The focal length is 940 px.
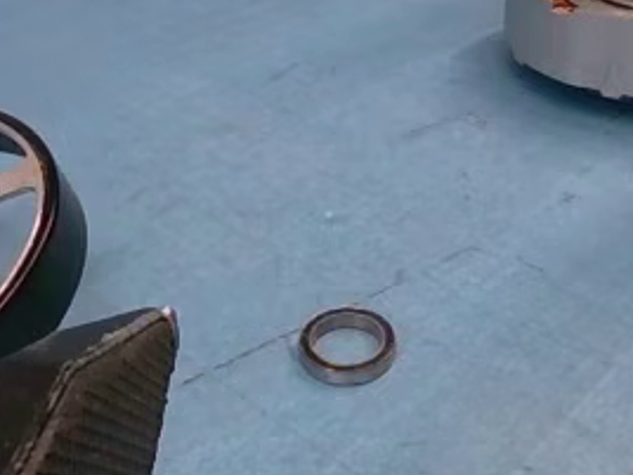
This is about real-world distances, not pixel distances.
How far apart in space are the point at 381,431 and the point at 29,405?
0.368ft

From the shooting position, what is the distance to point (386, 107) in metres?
0.287

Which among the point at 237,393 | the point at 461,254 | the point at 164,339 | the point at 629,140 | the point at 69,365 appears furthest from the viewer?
the point at 629,140

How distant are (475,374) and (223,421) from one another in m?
0.053

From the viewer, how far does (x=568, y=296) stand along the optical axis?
0.692ft

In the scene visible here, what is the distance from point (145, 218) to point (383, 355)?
0.081 meters

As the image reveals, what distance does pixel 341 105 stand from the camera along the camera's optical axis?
289 millimetres

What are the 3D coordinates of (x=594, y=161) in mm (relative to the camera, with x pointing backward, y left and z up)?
(-258, -79, 21)

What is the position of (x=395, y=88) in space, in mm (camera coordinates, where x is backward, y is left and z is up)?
(-297, -26, 47)

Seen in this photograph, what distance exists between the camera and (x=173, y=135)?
277 millimetres

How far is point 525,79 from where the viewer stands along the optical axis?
302mm

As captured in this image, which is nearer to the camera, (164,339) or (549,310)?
(164,339)

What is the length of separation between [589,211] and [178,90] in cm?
13.6

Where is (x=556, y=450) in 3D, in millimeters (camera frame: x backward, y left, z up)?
(-175, -46, -41)

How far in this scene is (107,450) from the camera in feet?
0.284

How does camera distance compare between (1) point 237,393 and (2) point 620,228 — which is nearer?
(1) point 237,393

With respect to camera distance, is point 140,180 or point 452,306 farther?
point 140,180

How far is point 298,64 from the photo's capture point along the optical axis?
313 millimetres

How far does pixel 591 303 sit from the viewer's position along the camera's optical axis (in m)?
0.208

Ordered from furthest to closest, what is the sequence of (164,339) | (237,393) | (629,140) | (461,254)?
(629,140), (461,254), (237,393), (164,339)

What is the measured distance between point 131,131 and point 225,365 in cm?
10.7

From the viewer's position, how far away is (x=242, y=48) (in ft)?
1.065

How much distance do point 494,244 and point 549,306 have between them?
25 mm
